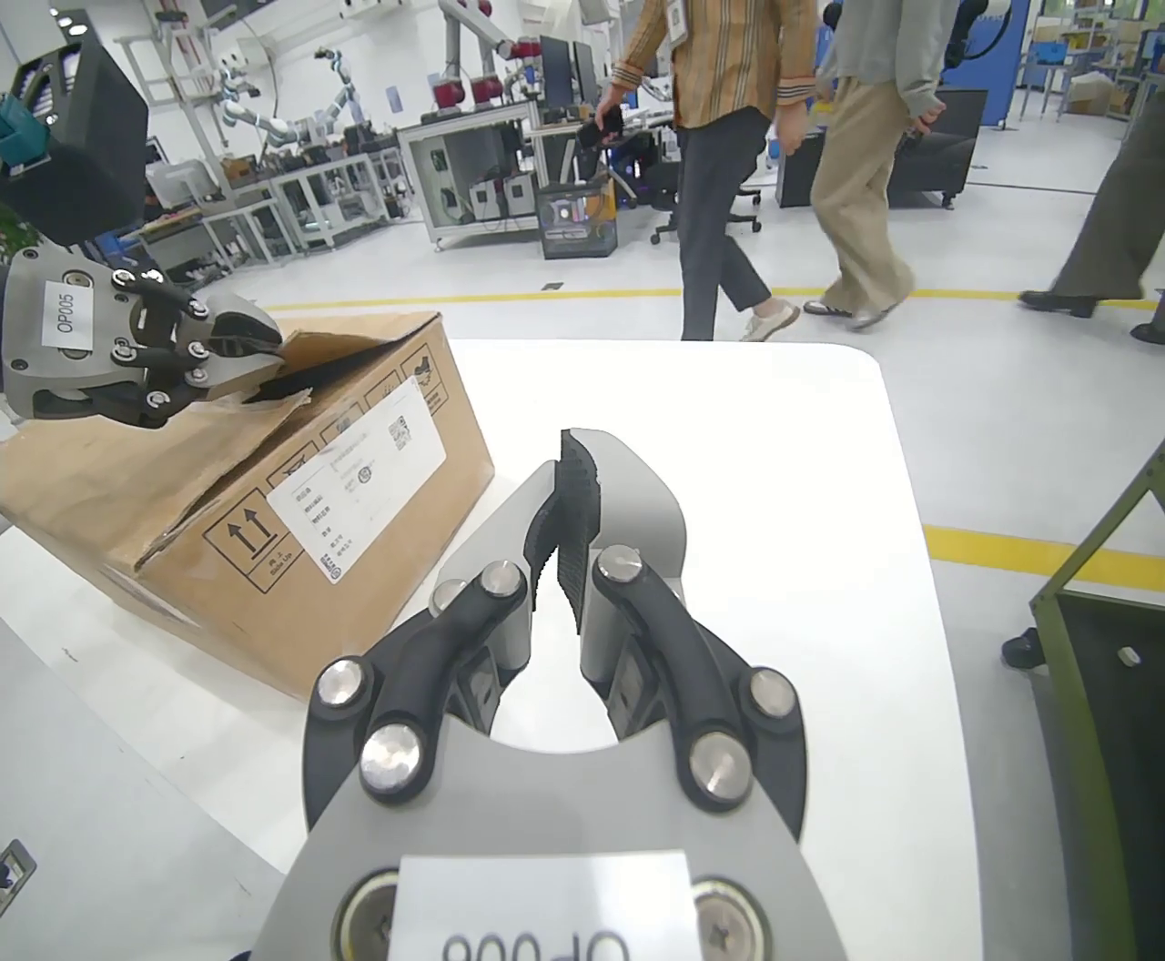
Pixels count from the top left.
Someone sharing the camera's viewpoint is told to glance toward the box seen at <277, 531>. With 12 o'clock straight ahead, should they glance nearer 9 o'clock or 3 o'clock?
=> 9 o'clock
Should a planner that only sees the left half of the picture be able to grasp the white label seen at <349, 491>?
=> yes
